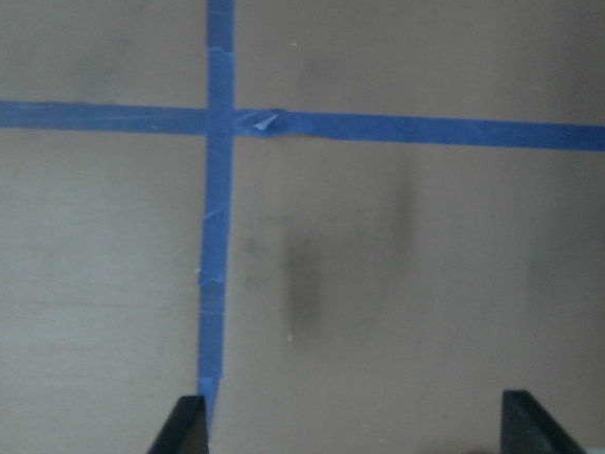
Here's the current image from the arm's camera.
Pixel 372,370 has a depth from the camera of 19.8 cm.
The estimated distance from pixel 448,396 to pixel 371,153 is 10.6 cm.
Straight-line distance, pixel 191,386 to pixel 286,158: 9.9 cm.
